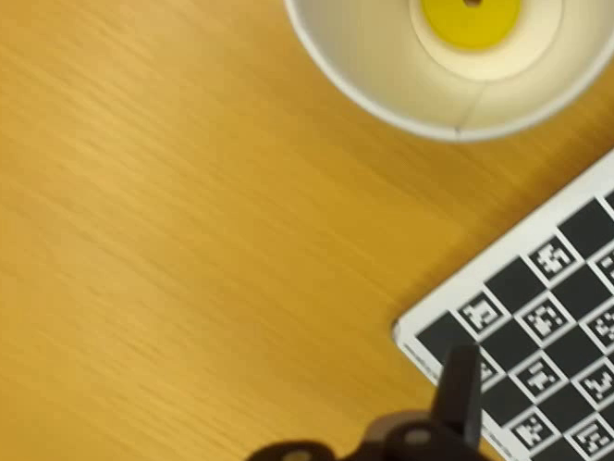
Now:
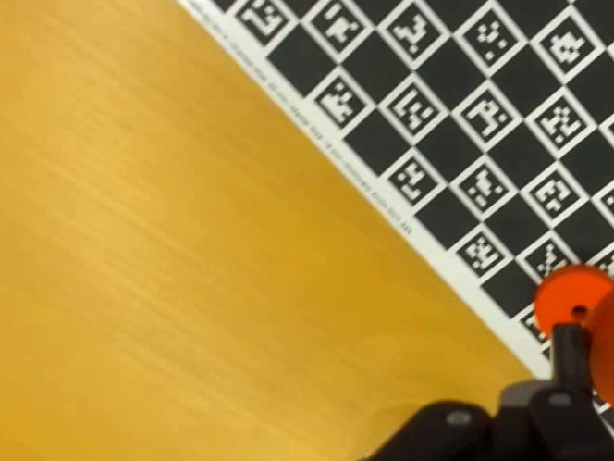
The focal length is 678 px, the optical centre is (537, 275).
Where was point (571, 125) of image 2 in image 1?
out of view
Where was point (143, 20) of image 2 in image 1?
[369, 363]
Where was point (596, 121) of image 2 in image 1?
out of view
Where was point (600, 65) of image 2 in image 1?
out of view
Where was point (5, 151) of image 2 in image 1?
[234, 457]
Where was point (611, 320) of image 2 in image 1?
moved
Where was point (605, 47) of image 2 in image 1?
out of view
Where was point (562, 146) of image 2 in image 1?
out of view
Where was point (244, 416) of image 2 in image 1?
out of view
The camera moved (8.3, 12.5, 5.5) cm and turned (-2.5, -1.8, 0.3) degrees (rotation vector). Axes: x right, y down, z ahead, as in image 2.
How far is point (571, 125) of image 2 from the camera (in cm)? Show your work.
In image 1: out of view, so can't triangulate
Depth by eye ≈ 25.8 cm
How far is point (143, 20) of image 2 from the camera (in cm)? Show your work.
In image 1: (369, 363)
Lens distortion: small
With the camera's turn undone = (369, 363) rotated by (2.5, 1.8, -0.3) degrees = (393, 333)
Disparity in y = 333 - 20 = 313 px
Pixels from centre = 333 - 275 = 58 px
Depth = (focal length * move down - pixels from centre * move ahead) / disparity = (678 * 12.5 - 58 * 5.5) / 313 = (8475 - 319) / 313 = 8156 / 313 = 26.1 cm
